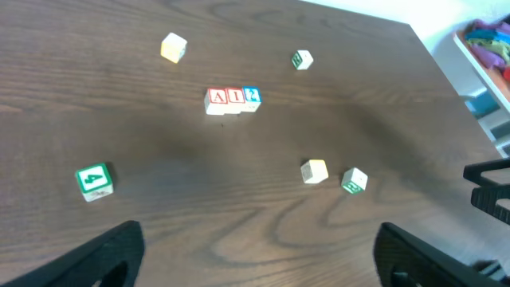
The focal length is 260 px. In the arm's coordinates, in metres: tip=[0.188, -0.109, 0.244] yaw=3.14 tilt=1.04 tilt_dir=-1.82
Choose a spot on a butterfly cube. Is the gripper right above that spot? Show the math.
Butterfly cube: pixel (92, 176)
Going straight down, the gripper lands at: (168, 275)
Error right in the image ≈ -0.102 m
Error up in the image ≈ 0.093 m
Image right, in the arm's axes = (cos(yaw), sin(yaw)) = (cos(3.14), sin(3.14)) = (-1.000, 0.002)
Image up, in the arm's axes = (-sin(yaw), cos(yaw)) = (-0.002, -1.000)
Move = error right × image right + error up × image up = -0.102 × (-1.000, 0.002) + 0.093 × (-0.002, -1.000) = (0.102, -0.093) m
Target = tip + move = (0.188, -0.109) + (0.102, -0.093) = (0.290, -0.202) m
Distance to move = √(0.102² + (-0.093)²) = 0.138 m
Lined up (within 0.02 m)? 0.138 ≥ 0.02, so no
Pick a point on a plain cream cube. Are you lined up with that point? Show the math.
Plain cream cube: pixel (314, 171)
Going straight down, the gripper lands at: (168, 275)
Error right in the image ≈ 0.193 m
Error up in the image ≈ 0.152 m
Image right, in the arm's axes = (cos(yaw), sin(yaw)) = (cos(3.14), sin(3.14)) = (-1.000, 0.002)
Image up, in the arm's axes = (-sin(yaw), cos(yaw)) = (-0.002, -1.000)
Move = error right × image right + error up × image up = 0.193 × (-1.000, 0.002) + 0.152 × (-0.002, -1.000) = (-0.193, -0.152) m
Target = tip + move = (0.188, -0.109) + (-0.193, -0.152) = (-0.005, -0.261) m
Distance to move = √((-0.193)² + (-0.152)²) = 0.246 m
Lined up (within 0.02 m)? 0.246 ≥ 0.02, so no
